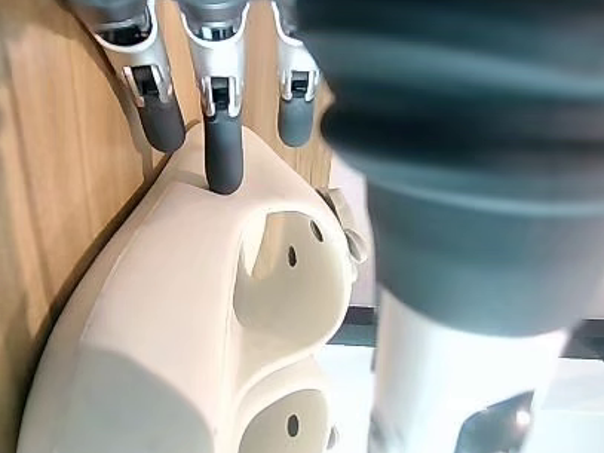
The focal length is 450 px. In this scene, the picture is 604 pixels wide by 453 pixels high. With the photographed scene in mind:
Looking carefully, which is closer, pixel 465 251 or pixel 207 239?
pixel 465 251

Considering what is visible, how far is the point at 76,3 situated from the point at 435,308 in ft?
0.205

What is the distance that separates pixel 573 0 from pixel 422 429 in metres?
0.057

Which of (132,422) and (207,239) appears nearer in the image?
(132,422)

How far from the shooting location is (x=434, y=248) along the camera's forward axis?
5.6cm

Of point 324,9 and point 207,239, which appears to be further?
point 207,239

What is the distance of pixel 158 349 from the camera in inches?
2.70

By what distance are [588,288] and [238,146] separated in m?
0.088

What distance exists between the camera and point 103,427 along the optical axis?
58 millimetres

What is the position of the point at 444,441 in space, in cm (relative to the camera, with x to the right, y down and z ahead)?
(2.0, 3.1, 6.8)

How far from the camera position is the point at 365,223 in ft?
1.156

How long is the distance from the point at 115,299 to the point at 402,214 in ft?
0.155

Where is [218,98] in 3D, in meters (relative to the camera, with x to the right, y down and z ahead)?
(-0.021, -0.032, 0.112)

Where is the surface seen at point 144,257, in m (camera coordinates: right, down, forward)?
(-0.030, 0.006, 0.082)

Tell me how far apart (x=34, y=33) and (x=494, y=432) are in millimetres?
85

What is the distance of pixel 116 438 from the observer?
2.30 inches

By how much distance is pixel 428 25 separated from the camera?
0.047m

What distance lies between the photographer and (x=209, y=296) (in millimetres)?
86

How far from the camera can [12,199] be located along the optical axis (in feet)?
0.192

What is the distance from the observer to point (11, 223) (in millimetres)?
58
